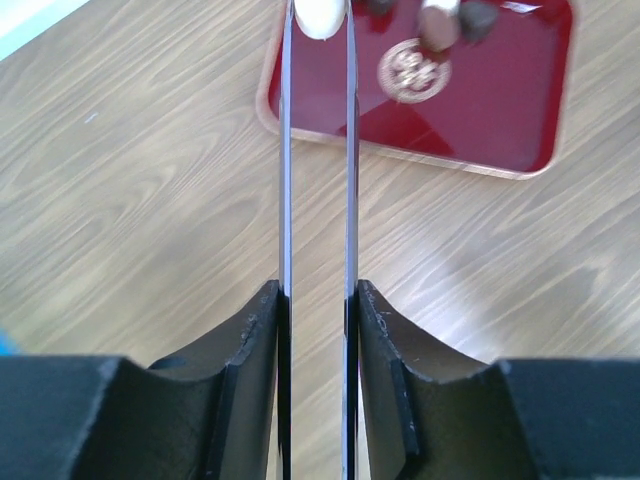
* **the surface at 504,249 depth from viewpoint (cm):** 30
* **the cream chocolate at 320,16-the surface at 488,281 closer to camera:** cream chocolate at 320,16
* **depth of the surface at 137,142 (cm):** 33
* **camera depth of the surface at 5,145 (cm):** 34
